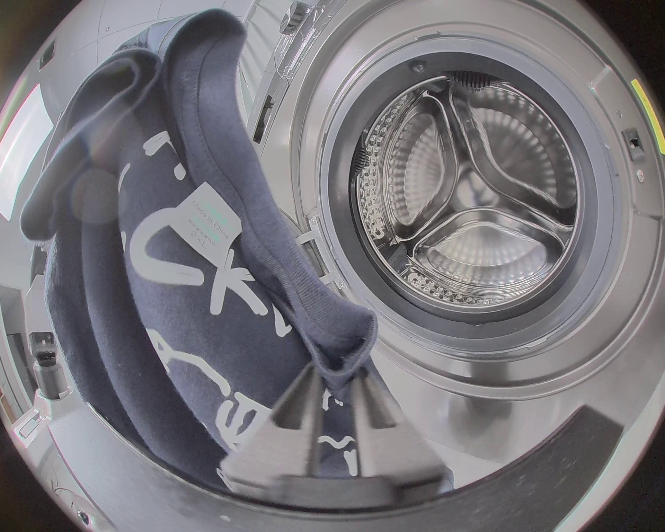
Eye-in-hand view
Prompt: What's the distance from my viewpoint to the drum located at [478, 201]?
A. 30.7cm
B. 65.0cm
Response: A

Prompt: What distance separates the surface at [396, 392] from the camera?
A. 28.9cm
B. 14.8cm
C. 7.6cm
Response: A

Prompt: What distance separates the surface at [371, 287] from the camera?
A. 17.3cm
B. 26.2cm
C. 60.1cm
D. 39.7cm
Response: B

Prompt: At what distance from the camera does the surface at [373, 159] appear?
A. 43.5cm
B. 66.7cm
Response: A

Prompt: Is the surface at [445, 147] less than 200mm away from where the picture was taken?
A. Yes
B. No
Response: B

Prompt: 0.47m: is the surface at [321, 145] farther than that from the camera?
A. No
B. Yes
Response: A

